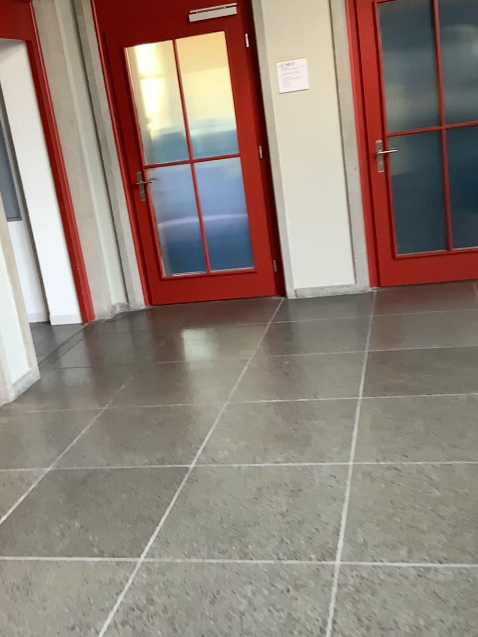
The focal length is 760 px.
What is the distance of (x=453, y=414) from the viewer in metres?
3.47

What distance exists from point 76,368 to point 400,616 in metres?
3.02

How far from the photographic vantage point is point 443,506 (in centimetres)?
275

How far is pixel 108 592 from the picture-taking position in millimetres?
2515

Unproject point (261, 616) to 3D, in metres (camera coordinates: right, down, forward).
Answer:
(0.07, 0.90, 2.30)

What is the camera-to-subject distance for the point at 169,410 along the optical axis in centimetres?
396

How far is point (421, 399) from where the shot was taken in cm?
367

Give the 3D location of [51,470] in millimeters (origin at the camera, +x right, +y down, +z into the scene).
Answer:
(-849, 691, 3443)

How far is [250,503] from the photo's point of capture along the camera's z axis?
2954 millimetres

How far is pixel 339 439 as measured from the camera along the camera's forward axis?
3.39 metres

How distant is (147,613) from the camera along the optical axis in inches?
93.9

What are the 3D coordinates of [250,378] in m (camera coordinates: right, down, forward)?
(0.07, 0.34, 4.26)

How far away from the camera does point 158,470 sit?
3.31 m
